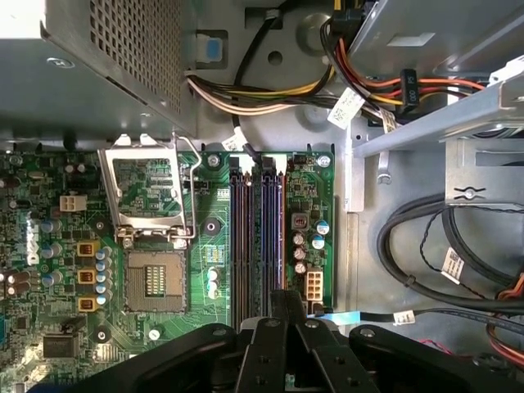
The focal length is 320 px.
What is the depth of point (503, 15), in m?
0.131
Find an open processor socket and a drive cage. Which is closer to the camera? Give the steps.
Open processor socket: pixel (151, 282), depth ≈ 21.5 cm
Drive cage: pixel (458, 124), depth ≈ 9.6 cm
Comparison: 9.6 < 21.5
Answer: drive cage
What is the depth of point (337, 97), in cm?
21.2
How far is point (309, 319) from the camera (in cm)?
12.4
